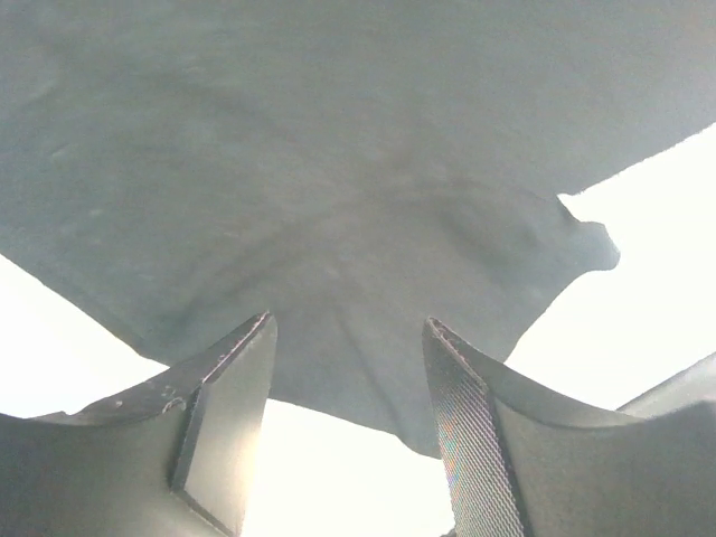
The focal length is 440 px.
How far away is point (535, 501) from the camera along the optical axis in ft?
0.202

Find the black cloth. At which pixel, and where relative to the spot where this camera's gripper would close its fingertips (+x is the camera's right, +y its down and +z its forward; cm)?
(335,169), offset (-0.5, -6.6, 5.6)

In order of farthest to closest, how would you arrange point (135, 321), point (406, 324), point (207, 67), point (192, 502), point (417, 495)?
point (417, 495), point (406, 324), point (135, 321), point (207, 67), point (192, 502)

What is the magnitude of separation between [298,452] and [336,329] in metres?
0.081

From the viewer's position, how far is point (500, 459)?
71 mm

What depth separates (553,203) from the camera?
0.811 ft

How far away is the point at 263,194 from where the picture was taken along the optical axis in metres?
0.199

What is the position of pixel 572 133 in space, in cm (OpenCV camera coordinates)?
(12.1, -7.5, 23.5)

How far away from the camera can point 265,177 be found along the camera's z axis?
197 millimetres

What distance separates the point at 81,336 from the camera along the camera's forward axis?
197 millimetres

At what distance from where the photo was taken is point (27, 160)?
16.9cm

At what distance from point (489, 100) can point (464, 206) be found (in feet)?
0.175

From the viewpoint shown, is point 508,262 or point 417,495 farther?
point 417,495

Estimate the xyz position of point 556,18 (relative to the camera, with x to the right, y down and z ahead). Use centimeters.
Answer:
(10.1, -12.4, 21.1)

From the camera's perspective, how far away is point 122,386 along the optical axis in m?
0.211

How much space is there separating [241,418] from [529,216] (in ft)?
0.654

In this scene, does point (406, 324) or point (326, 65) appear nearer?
point (326, 65)

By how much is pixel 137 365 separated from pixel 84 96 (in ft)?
0.394
